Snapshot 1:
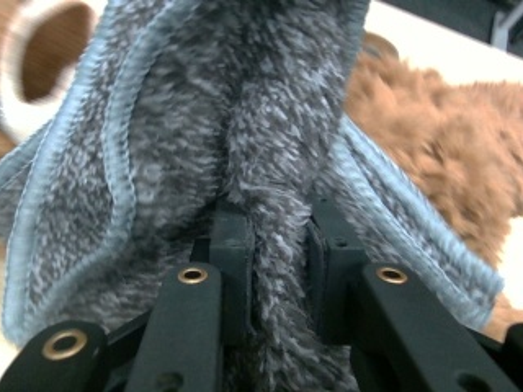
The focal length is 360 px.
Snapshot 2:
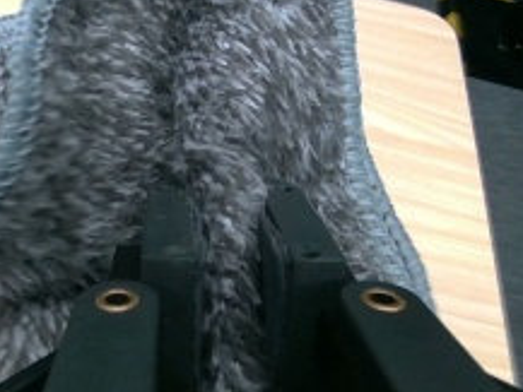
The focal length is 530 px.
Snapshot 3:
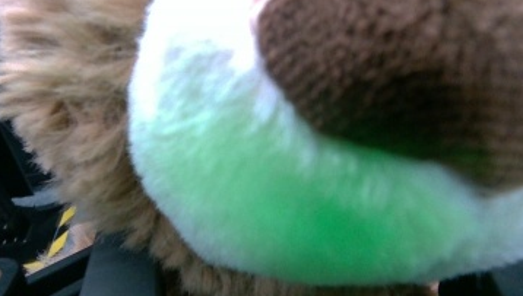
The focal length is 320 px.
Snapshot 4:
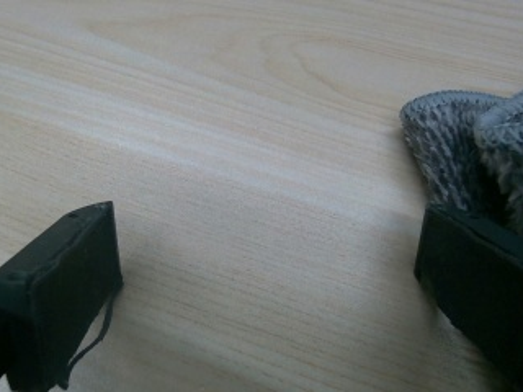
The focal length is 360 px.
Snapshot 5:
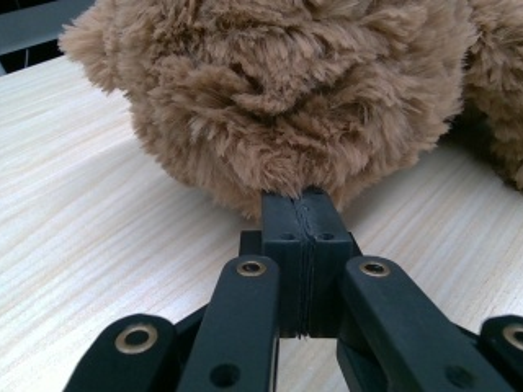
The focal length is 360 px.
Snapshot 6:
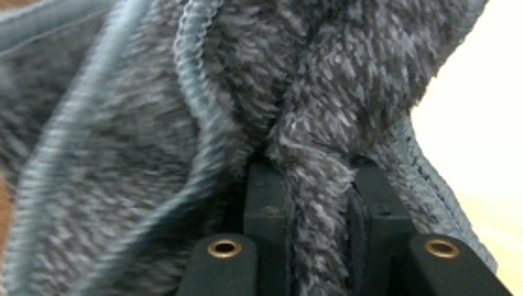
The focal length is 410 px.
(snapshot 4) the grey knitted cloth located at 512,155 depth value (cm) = 8.2
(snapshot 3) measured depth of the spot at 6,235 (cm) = 125.2
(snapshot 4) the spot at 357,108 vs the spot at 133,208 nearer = spot at 133,208
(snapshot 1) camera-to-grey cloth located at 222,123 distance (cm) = 8.4
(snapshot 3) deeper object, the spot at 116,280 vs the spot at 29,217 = spot at 29,217
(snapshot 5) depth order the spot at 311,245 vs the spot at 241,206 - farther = spot at 241,206
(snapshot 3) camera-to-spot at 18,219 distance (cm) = 127.6
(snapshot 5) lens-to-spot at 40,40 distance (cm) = 167.9
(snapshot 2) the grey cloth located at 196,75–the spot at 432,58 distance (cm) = 32.3
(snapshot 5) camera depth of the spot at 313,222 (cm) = 8.8
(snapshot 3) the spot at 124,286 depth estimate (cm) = 6.7
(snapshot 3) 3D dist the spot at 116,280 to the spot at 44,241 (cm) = 149.9
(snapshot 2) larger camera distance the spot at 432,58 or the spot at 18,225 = spot at 432,58
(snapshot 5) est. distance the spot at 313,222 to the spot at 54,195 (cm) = 16.9
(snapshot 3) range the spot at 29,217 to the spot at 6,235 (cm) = 10.7
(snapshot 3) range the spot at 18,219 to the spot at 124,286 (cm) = 156.6
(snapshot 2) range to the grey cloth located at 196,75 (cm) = 10.3
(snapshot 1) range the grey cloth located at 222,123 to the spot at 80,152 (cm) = 3.3
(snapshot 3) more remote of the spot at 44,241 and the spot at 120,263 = spot at 44,241
